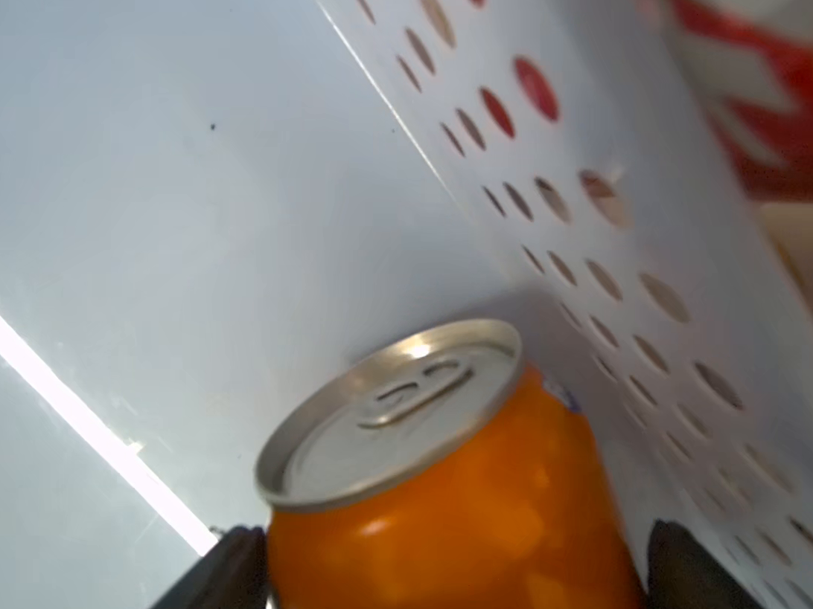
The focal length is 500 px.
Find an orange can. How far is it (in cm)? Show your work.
Position in the image: (441, 486)
Edges: (275, 599), (611, 497)
Size in the image = √((611 - 275)² + (599 - 497)²) = 351 px
True size ≈ 5.5 cm
Depth = focal length · true size / size in the image = 500 · 5.5 / 351 = 7.8 cm
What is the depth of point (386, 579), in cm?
7.0
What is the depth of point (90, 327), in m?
0.115
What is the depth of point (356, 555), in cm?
7.1
